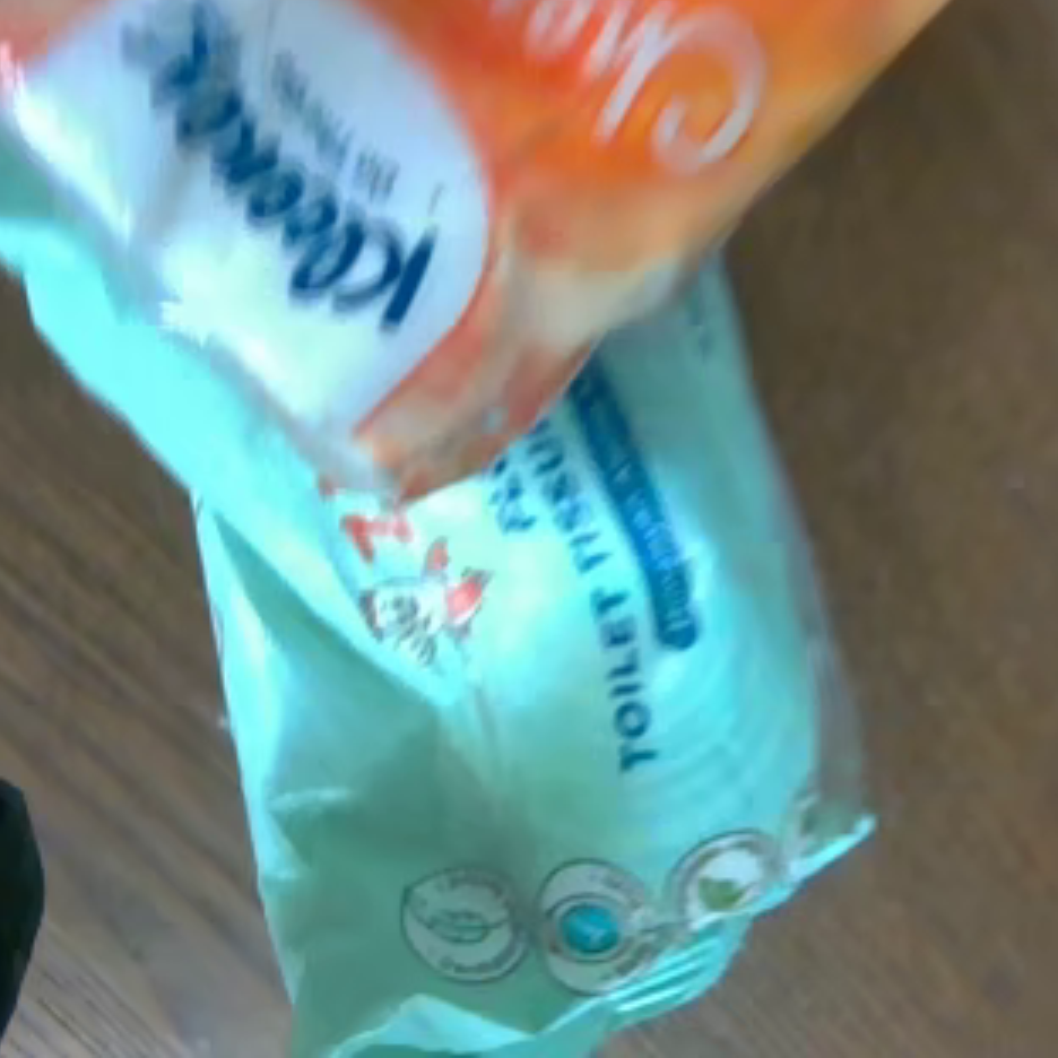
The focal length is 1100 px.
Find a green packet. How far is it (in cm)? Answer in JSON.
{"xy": [540, 713], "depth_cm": 12.1}
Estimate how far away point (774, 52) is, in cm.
9.5
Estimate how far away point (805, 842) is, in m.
0.121
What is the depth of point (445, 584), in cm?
12.0
